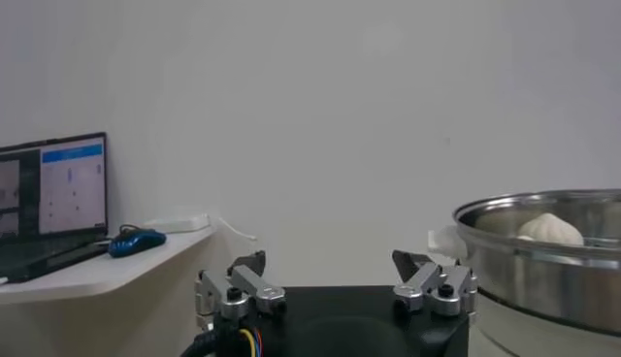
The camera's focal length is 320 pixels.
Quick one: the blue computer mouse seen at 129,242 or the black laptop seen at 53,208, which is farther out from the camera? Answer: It would be the black laptop.
